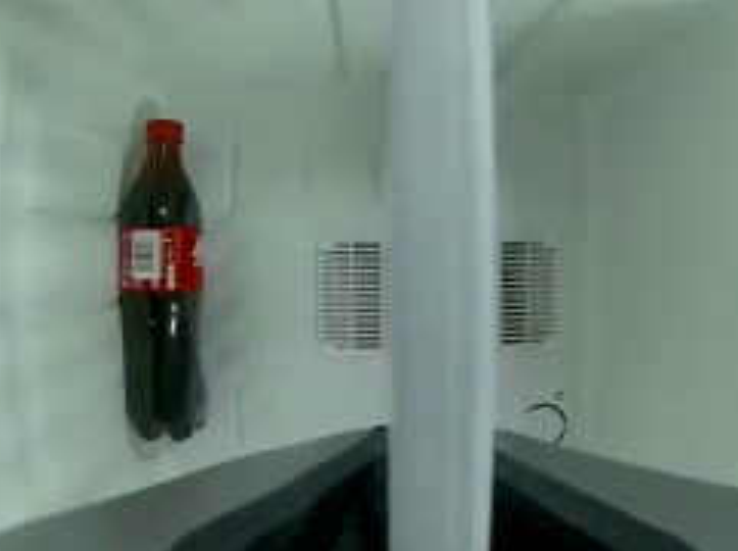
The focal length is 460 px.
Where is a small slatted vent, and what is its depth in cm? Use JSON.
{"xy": [350, 267], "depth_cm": 36.6}
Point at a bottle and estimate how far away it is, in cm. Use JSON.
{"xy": [160, 267], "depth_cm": 29.6}
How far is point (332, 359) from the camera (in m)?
0.362
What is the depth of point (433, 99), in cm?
6.6
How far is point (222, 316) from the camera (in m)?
0.351
